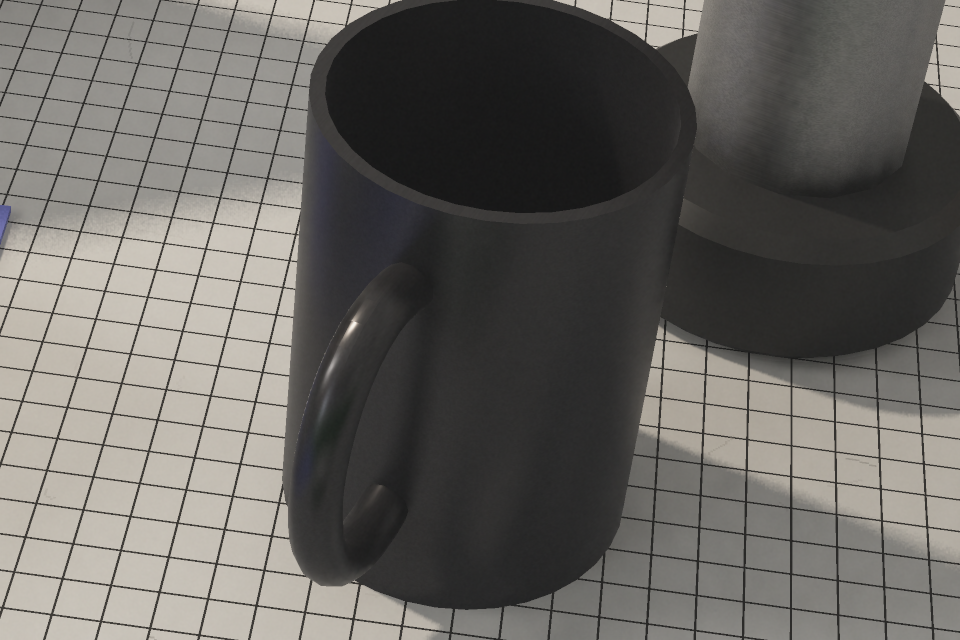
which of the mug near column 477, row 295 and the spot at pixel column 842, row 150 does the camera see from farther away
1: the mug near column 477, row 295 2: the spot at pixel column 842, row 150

2

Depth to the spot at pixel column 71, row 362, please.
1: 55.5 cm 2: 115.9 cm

1

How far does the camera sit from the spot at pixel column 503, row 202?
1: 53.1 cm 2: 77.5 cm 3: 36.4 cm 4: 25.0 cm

1

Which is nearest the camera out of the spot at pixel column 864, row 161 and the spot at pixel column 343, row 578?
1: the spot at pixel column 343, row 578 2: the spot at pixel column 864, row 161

1

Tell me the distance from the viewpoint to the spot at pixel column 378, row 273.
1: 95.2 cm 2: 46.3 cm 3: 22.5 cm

2

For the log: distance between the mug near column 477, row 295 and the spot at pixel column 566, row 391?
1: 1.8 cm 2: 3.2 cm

2

